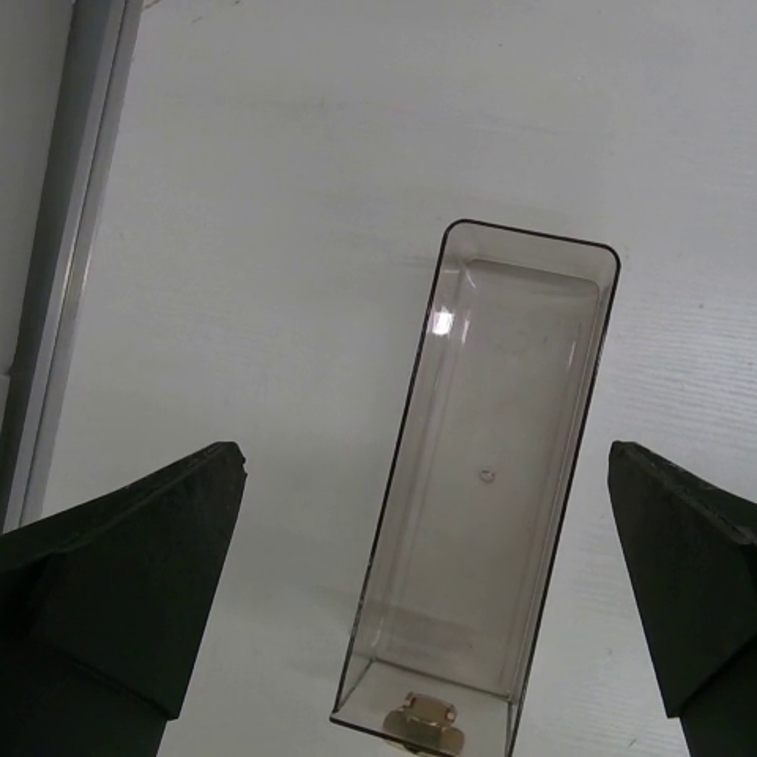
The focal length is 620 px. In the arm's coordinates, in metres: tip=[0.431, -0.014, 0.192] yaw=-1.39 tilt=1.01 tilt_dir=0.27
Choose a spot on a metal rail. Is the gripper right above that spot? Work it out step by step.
Metal rail: at (70, 204)
Where the gripper would land: (481, 455)
Gap right in the picture ≈ -0.288 m
Gap up in the picture ≈ 0.176 m
Picture right, in the arm's axes = (cos(yaw), sin(yaw)) = (cos(-1.39), sin(-1.39)) = (0.180, -0.984)
Picture up, in the arm's axes = (-sin(yaw), cos(yaw)) = (0.984, 0.180)
Move = gap right × picture right + gap up × picture up = -0.288 × (0.180, -0.984) + 0.176 × (0.984, 0.180) = (0.121, 0.315) m
New position = tip + move = (0.431, -0.014) + (0.121, 0.315) = (0.552, 0.301) m
Distance to move = √(0.121² + 0.315²) = 0.337 m
Lined up (within 0.02 m)? 0.337 ≥ 0.02, so no
